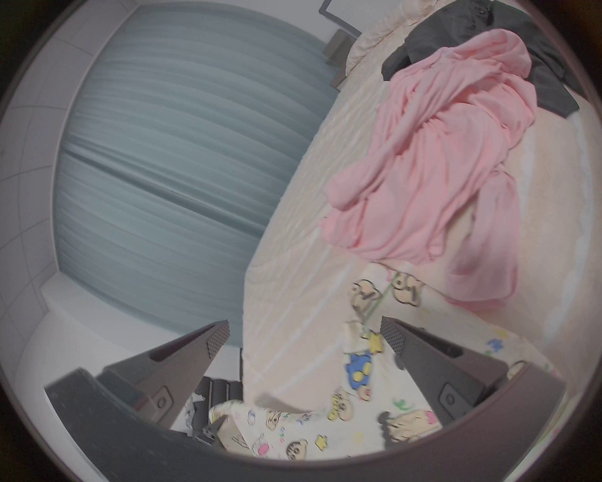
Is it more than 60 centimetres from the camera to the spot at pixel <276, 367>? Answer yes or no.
No

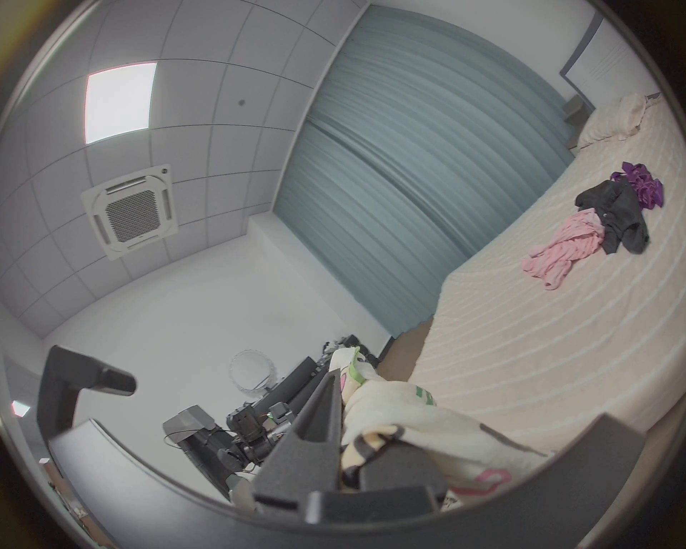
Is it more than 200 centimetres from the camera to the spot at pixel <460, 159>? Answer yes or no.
No

